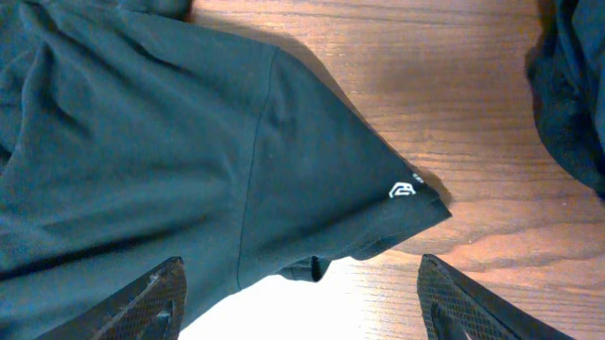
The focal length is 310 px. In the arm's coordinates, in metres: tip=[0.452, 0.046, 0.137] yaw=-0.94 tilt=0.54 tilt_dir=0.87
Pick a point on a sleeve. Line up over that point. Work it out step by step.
Sleeve: pixel (341, 201)
Going straight down, the gripper lands at: (325, 231)
Error right in the image ≈ 0.012 m
Error up in the image ≈ 0.023 m
Image right, in the arm's axes = (cos(yaw), sin(yaw)) = (cos(-0.94), sin(-0.94)) = (0.590, -0.808)
Image up, in the arm's axes = (-sin(yaw), cos(yaw)) = (0.808, 0.590)
Move = error right × image right + error up × image up = 0.012 × (0.590, -0.808) + 0.023 × (0.808, 0.590) = (0.026, 0.004) m
New position = tip + move = (0.452, 0.046) + (0.026, 0.004) = (0.478, 0.050) m
Length of the move = √(0.026² + 0.004²) = 0.026 m
Lined up before the move (within 0.02 m)? 0.026 ≥ 0.02, so no
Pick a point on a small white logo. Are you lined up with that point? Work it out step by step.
Small white logo: pixel (402, 189)
Going straight down, the gripper lands at: (325, 231)
Error right in the image ≈ 0.057 m
Error up in the image ≈ 0.032 m
Image right, in the arm's axes = (cos(yaw), sin(yaw)) = (cos(-0.94), sin(-0.94)) = (0.590, -0.808)
Image up, in the arm's axes = (-sin(yaw), cos(yaw)) = (0.808, 0.590)
Move = error right × image right + error up × image up = 0.057 × (0.590, -0.808) + 0.032 × (0.808, 0.590) = (0.059, -0.027) m
New position = tip + move = (0.452, 0.046) + (0.059, -0.027) = (0.511, 0.019) m
Length of the move = √(0.059² + (-0.027)²) = 0.065 m
Lined up (within 0.02 m)? 0.065 ≥ 0.02, so no
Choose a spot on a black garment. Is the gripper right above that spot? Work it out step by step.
Black garment: pixel (187, 152)
Going straight down, the gripper lands at: (325, 231)
Error right in the image ≈ -0.116 m
Error up in the image ≈ 0.063 m
Image right, in the arm's axes = (cos(yaw), sin(yaw)) = (cos(-0.94), sin(-0.94)) = (0.590, -0.808)
Image up, in the arm's axes = (-sin(yaw), cos(yaw)) = (0.808, 0.590)
Move = error right × image right + error up × image up = -0.116 × (0.590, -0.808) + 0.063 × (0.808, 0.590) = (-0.018, 0.131) m
New position = tip + move = (0.452, 0.046) + (-0.018, 0.131) = (0.434, 0.177) m
Length of the move = √((-0.018)² + 0.131²) = 0.132 m
Lined up (within 0.02 m)? 0.132 ≥ 0.02, so no
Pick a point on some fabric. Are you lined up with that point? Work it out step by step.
Fabric: pixel (568, 66)
Going straight down, the gripper lands at: (325, 231)
Error right in the image ≈ 0.155 m
Error up in the image ≈ 0.109 m
Image right, in the arm's axes = (cos(yaw), sin(yaw)) = (cos(-0.94), sin(-0.94)) = (0.590, -0.808)
Image up, in the arm's axes = (-sin(yaw), cos(yaw)) = (0.808, 0.590)
Move = error right × image right + error up × image up = 0.155 × (0.590, -0.808) + 0.109 × (0.808, 0.590) = (0.180, -0.061) m
New position = tip + move = (0.452, 0.046) + (0.180, -0.061) = (0.632, -0.015) m
Length of the move = √(0.180² + (-0.061)²) = 0.190 m
Lined up (within 0.02 m)? 0.190 ≥ 0.02, so no
